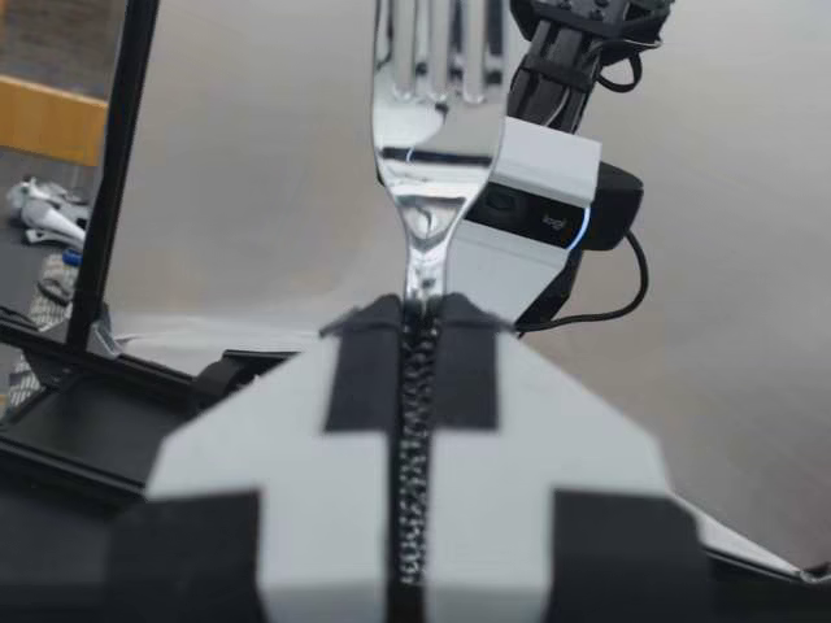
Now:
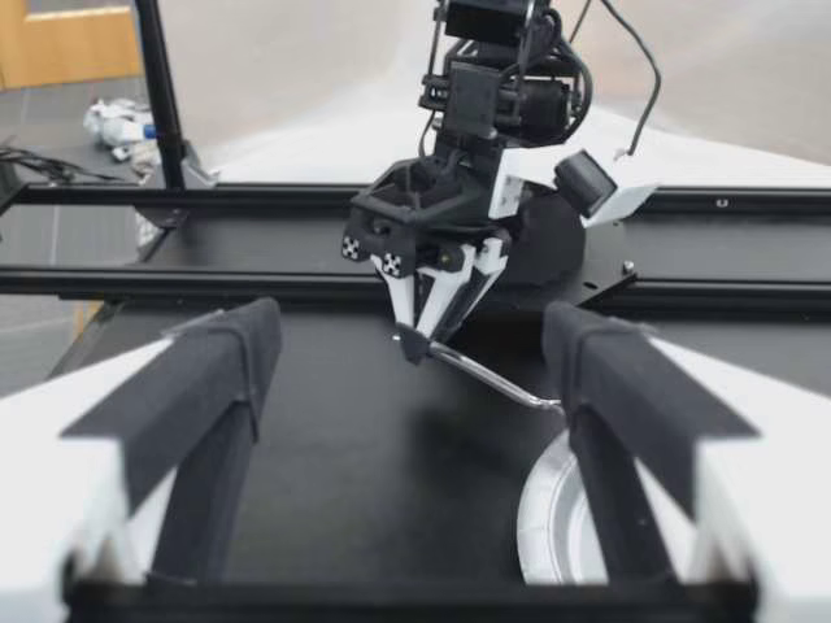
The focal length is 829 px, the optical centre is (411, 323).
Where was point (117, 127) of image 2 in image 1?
[39, 211]
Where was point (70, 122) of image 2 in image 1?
out of view
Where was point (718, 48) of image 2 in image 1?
[639, 377]
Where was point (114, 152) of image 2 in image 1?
[28, 233]
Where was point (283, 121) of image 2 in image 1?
[210, 310]
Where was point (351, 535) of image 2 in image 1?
out of view
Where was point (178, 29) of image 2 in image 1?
[138, 198]
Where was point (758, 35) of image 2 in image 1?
[678, 380]
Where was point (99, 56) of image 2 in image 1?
[49, 134]
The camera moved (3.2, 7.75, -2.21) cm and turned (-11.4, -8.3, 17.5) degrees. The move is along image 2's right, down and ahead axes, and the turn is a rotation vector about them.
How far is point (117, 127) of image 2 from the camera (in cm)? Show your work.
In image 1: (39, 211)
Lens distortion: small
With the camera's turn undone = (39, 211) rotated by (11.4, 8.3, -17.5) degrees = (124, 149)
Disparity in y = 149 − 127 = 22 px
Pixels from centre = 149 − 323 = -174 px
Depth = (focal length × move down − pixels from centre × move ahead) ÷ disparity = (829 × 7.75 − (-174) × (-2.21)) ÷ 22 = (6424.75 − 384.54) ÷ 22 = 6040.21 ÷ 22 = 274.6 cm
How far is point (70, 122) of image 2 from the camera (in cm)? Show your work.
In image 1: out of view, so can't triangulate
Estimated depth ≈ 303.1 cm
